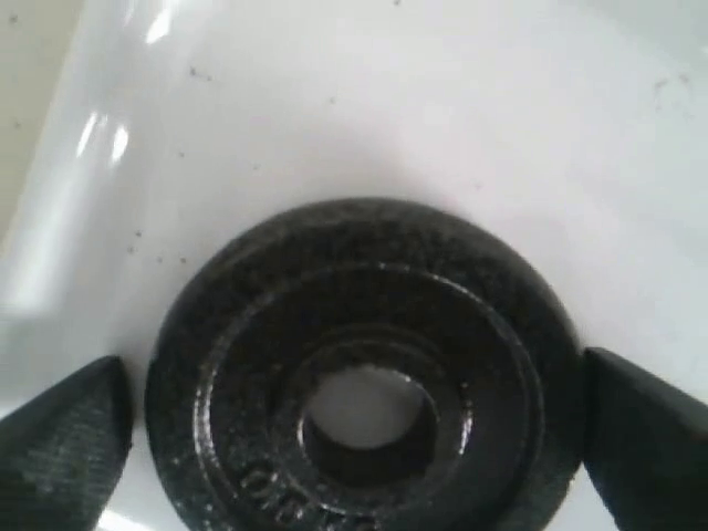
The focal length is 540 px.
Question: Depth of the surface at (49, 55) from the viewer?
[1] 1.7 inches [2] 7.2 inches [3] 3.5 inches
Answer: 3

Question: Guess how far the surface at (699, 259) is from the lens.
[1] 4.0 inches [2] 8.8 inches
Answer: 1

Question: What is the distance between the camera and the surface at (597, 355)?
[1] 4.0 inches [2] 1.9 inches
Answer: 1

